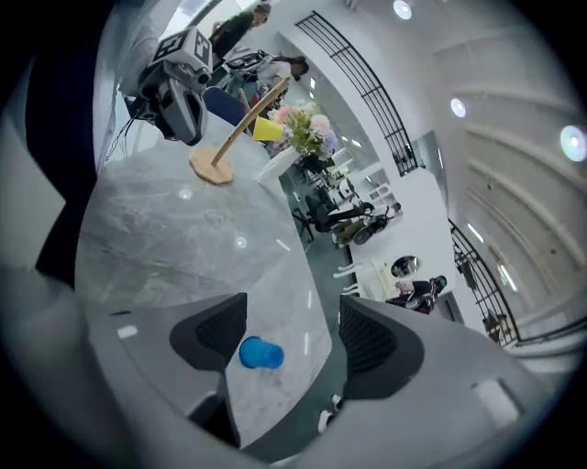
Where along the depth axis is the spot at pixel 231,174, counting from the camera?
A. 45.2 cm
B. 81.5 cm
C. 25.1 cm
A.
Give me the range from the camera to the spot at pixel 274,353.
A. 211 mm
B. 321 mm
A.
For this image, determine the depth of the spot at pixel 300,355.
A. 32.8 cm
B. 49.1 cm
A.
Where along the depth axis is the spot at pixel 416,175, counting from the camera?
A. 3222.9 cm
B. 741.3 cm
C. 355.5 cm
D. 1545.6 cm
C.
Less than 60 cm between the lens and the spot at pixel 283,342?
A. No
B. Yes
B.
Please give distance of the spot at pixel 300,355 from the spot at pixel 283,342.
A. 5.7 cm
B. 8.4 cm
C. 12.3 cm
B.
